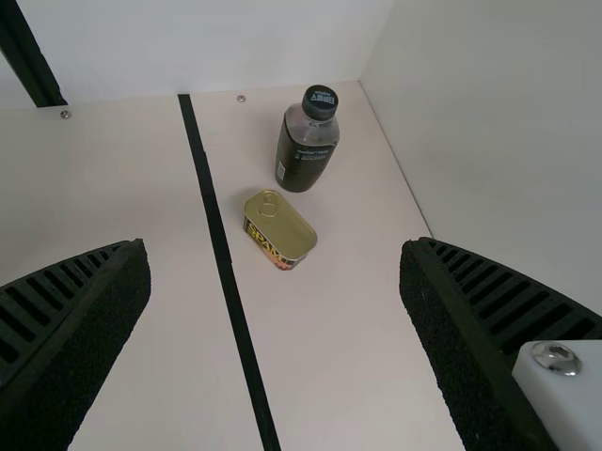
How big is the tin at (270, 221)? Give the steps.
Real span ≈ 10.3 cm
Edges: (249, 199), (304, 257)
Span in pixels = √((304 − 249)² + (257 − 199)²) = 80 px
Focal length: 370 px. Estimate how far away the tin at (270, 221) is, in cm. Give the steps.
Depth = focal length × real span / span in pixels = 370 × 10.3 / 80 = 47.6 cm
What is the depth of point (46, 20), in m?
0.42
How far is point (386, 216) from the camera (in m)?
0.56
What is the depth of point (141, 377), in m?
0.40
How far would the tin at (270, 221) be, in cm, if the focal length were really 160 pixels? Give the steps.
Depth = focal length × real span / span in pixels = 160 × 10.3 / 80 = 20.6 cm
